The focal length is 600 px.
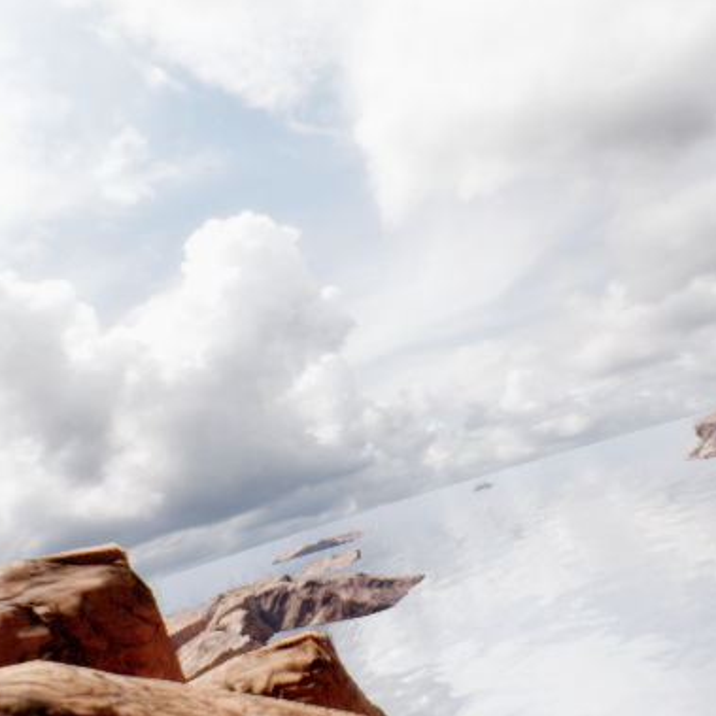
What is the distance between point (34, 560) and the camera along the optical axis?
19680 mm

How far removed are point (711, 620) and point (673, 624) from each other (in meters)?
4.23

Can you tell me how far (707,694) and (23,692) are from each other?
206 feet

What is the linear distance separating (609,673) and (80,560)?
63226 mm

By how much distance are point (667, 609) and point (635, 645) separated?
37.3 feet

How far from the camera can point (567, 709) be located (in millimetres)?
58715

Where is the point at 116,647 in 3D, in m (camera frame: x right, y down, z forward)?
(-6.97, 8.43, 17.11)

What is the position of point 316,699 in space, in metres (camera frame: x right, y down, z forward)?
(-2.22, 18.58, 31.68)

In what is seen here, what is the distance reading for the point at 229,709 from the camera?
13.6 m

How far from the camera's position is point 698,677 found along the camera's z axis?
57161mm

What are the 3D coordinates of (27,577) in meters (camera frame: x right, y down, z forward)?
(-10.33, 6.95, 18.67)

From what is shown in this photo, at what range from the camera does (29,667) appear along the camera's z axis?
39.3 ft

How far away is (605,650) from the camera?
7017 cm

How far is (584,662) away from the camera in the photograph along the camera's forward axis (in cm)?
6872

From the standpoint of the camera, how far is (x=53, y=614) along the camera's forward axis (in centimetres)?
1668

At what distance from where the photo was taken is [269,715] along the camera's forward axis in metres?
13.9
